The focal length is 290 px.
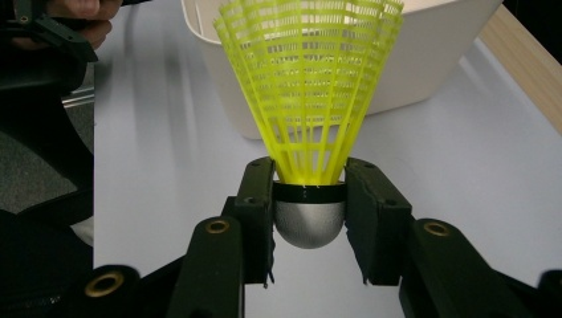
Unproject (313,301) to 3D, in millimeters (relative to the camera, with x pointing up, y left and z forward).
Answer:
(-126, -29, 253)

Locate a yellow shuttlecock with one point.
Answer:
[308, 93]

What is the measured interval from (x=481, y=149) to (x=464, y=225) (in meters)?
0.093

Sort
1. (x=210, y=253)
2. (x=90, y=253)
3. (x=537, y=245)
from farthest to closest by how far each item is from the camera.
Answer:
(x=90, y=253) → (x=537, y=245) → (x=210, y=253)

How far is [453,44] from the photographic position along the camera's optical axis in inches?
9.74

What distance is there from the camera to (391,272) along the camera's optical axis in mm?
76

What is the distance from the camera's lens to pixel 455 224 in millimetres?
277

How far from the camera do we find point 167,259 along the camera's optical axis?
27.4 cm

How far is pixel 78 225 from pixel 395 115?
17.30 inches

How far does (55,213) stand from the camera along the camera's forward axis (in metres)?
0.478

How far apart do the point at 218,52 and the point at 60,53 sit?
0.243 meters

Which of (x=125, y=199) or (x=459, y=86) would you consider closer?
(x=125, y=199)

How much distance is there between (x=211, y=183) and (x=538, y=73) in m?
0.440

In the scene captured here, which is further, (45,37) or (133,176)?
(133,176)

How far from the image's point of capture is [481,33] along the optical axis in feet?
1.337

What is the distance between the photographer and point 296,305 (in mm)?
252

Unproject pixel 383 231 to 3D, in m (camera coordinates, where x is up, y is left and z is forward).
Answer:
(-0.018, -0.026, 0.072)

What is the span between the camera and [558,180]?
0.959 feet
